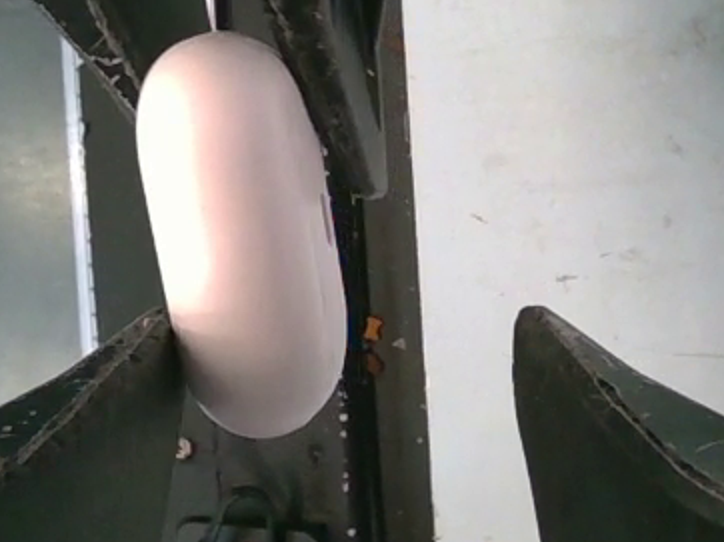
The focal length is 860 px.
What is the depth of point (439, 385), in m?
0.34
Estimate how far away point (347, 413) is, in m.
0.35
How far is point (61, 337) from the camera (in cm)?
40.3
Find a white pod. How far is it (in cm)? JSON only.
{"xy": [229, 145], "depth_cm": 12.9}
